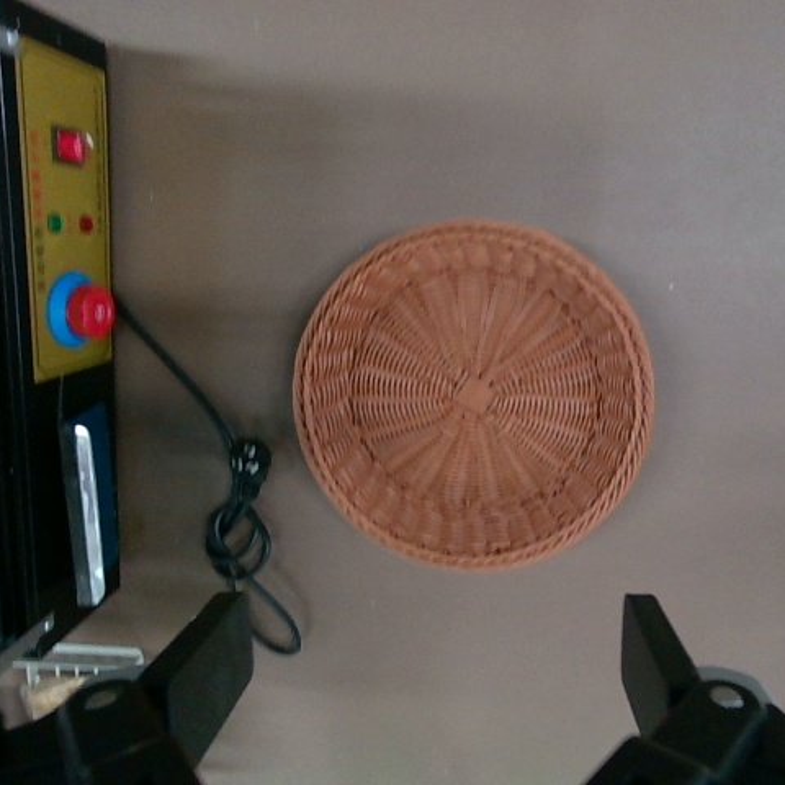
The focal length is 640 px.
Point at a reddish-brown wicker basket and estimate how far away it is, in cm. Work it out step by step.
Position in the image: (475, 383)
Endpoints: (295, 394), (653, 394)
Apparent size = 653 - 295 = 358 px
True size ≈ 29.1 cm
Distance = focal length · true size / apparent size = 640 · 29.1 / 358 = 52.0 cm
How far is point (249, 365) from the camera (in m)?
0.57
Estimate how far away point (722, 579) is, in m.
0.61
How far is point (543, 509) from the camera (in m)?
0.56
